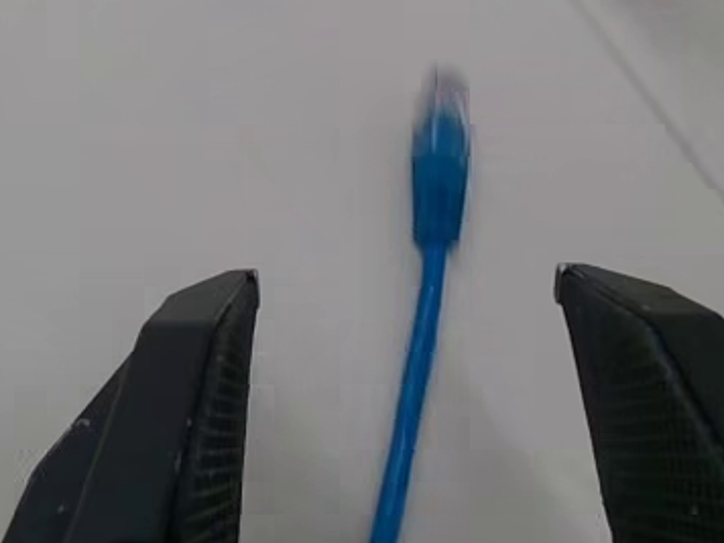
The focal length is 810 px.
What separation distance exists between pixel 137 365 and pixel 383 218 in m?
0.113

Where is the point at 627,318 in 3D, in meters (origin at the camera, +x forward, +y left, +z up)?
(0.081, -0.026, -0.005)

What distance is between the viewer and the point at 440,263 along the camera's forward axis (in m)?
0.178

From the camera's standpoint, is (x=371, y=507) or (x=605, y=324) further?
(x=371, y=507)

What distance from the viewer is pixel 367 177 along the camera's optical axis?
18.5 cm

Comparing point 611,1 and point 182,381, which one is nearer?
point 182,381

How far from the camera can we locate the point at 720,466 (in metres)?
0.065

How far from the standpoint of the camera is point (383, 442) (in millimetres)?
155

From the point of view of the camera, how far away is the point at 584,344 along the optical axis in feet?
0.314

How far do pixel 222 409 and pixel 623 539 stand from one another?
0.142ft

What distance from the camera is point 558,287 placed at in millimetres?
104

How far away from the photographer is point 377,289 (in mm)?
172

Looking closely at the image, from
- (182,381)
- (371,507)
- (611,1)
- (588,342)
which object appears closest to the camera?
(182,381)

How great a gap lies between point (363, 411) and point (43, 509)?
0.096 metres

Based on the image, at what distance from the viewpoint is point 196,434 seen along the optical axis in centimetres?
6.8

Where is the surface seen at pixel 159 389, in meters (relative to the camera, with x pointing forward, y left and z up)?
(0.071, 0.018, -0.010)
